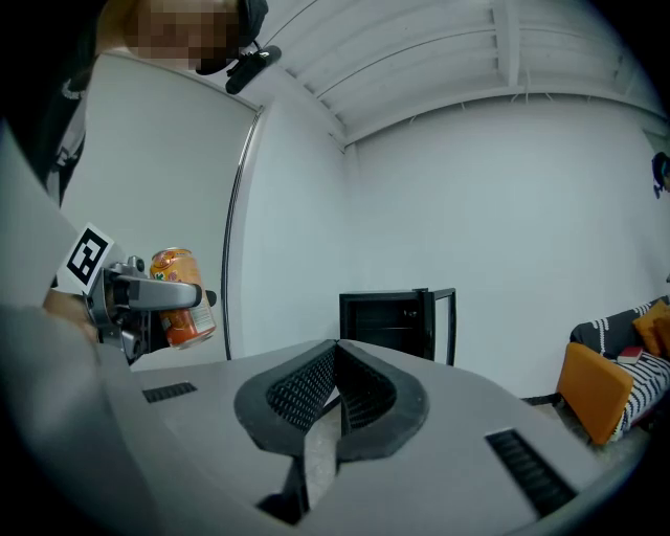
Checking: how far is the spot at pixel (381, 133) from the spot at pixel (219, 204), in cm? A rough figure will do.
Approximately 179cm.
Checking: how far is the spot at pixel (312, 259) from the spot at pixel (422, 281), in cm? A rough figure will do.
Approximately 90cm.
Checking: how far is the spot at pixel (367, 159) from the spot at pixel (265, 139), in cm? A rough figure will do.
Approximately 112cm.
What is the depth value of the spot at pixel (422, 281), in cm? A rough figure will do.
121cm from the camera.
Judge whether the spot at pixel (219, 204) lies more than 30cm away from the camera. (yes/no)
Yes.
Estimate the camera's range to the spot at pixel (312, 259). [cm] A rough figure will do.
Roughly 112cm.
Which is nearest the camera out of the spot at pixel (381, 133) and the spot at pixel (197, 297)?
The spot at pixel (197, 297).
Out of the spot at pixel (367, 159) and the spot at pixel (265, 139), which one is the farther away?
The spot at pixel (367, 159) is deeper.
